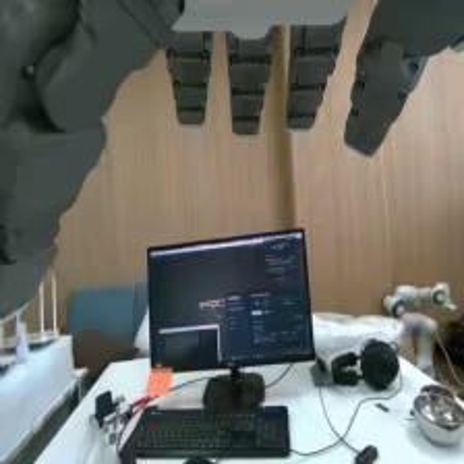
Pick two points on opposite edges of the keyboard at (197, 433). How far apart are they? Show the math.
True span ≈ 42.8 cm
Edges: (135, 434), (288, 432)
Span in pixels = √((288 − 135)² + (434 − 432)²) = 153 px
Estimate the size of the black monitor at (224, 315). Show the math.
True span ≈ 52.6 cm
Edges: (152, 322), (309, 309)
Span in pixels = √((309 − 152)² + (322 − 309)²) = 158 px
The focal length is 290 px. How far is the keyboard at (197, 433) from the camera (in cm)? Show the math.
Depth = focal length × true span / span in pixels = 290 × 42.8 / 153 = 81.1 cm
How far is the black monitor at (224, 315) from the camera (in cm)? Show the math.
Depth = focal length × true span / span in pixels = 290 × 52.6 / 158 = 96.5 cm
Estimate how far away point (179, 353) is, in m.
0.943
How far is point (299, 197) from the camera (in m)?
2.498
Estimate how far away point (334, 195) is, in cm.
253.1
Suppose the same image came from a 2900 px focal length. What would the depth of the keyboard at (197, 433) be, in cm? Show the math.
Depth = focal length × true span / span in pixels = 2900 × 42.8 / 153 = 811.2 cm
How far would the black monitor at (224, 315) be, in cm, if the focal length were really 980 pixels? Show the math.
Depth = focal length × true span / span in pixels = 980 × 52.6 / 158 = 326.3 cm
